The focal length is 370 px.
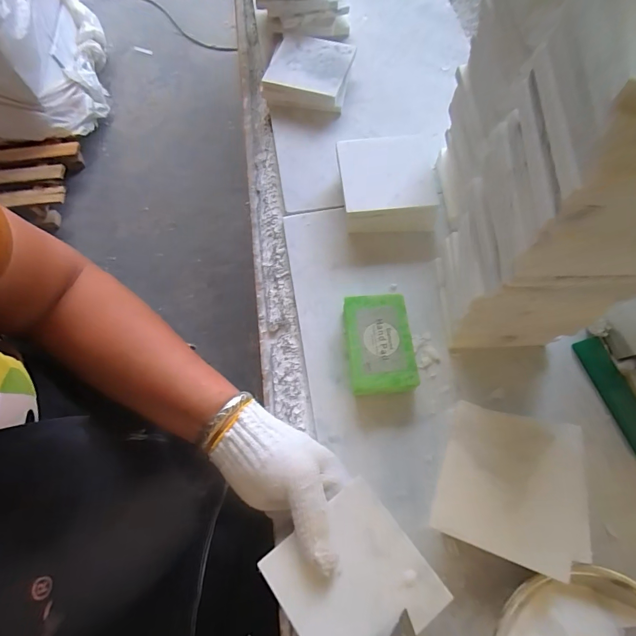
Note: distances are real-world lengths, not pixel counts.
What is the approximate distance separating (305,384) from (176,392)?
0.414 feet

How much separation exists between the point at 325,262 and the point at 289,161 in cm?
15.7

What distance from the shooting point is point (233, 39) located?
1.64 meters

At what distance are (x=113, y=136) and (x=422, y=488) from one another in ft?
5.84

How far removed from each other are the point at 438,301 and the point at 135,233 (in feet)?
4.27

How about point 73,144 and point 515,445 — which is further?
point 73,144

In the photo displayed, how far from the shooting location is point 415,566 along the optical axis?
0.27 meters

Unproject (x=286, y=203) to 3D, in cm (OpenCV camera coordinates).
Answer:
(-3.9, -14.0, 46.0)

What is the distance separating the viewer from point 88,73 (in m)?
1.48

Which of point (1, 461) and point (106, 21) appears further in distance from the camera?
point (106, 21)

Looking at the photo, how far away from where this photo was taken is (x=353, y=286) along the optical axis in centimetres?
41.3

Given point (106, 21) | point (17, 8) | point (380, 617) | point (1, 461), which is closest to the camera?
point (1, 461)

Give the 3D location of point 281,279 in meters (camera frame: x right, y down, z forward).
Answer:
(-0.041, -0.044, 0.426)

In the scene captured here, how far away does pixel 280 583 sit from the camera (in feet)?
0.90

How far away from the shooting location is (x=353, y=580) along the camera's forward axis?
270mm

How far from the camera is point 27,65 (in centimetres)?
122.9

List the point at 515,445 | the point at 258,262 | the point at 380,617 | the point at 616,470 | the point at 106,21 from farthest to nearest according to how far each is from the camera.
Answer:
the point at 106,21, the point at 258,262, the point at 616,470, the point at 515,445, the point at 380,617

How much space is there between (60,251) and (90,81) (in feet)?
5.32

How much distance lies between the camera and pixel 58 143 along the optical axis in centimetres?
136.5

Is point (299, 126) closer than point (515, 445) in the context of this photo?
No

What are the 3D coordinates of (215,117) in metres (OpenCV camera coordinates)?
(-0.448, -0.880, 1.642)

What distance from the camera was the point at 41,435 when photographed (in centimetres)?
19.7

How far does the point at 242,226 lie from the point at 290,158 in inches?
39.01
